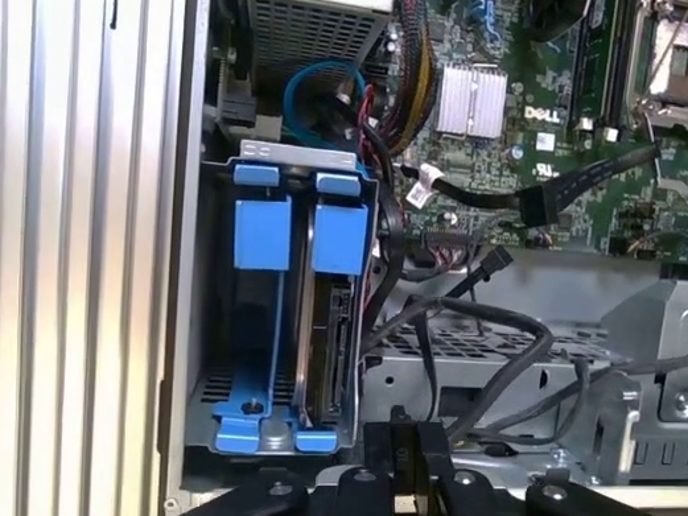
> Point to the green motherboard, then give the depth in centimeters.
column 568, row 115, 35.5 cm
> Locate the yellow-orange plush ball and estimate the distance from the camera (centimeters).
I don't see the yellow-orange plush ball anywhere in the frame.
